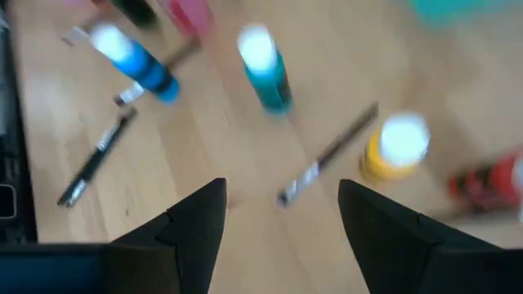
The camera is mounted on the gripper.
To bring the camera into contact with one of the small blue bottle at (133, 60) or the yellow-labelled bottle at (396, 148), which needs less travel? The yellow-labelled bottle
Seen from the camera, does reaching the small blue bottle at (133, 60) from its left put the hand between the yellow-labelled bottle at (396, 148) and the small blue bottle at (133, 60)? No
Scanning the photo from right to left, which object comes up first: the small blue bottle at (133, 60) or the yellow-labelled bottle at (396, 148)? The yellow-labelled bottle
